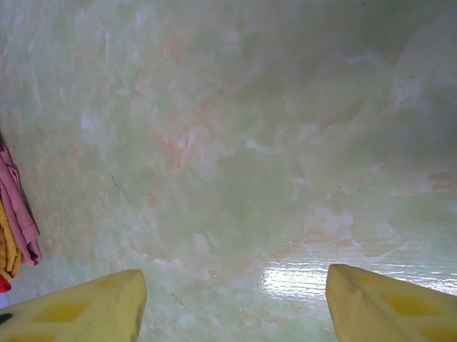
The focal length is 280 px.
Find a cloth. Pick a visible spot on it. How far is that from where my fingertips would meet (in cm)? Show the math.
Where the fingertips would meet: at (235, 280), depth ≈ 9.3 cm
Cloth: at (24, 229), depth ≈ 38.9 cm
Forward = object depth - fingertip depth = 38.9 - 9.3 = 29.6 cm
Right of the fingertips ≈ -29.3 cm
Down from the fingertips ≈ 4.6 cm
Total distance = sqrt(forward^2 + right^2 + down^2) = sqrt(29.6^2 + (-29.3)^2 + 4.6^2) = 41.9 cm
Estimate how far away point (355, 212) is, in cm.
14.0
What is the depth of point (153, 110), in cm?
20.7
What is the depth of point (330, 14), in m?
0.127
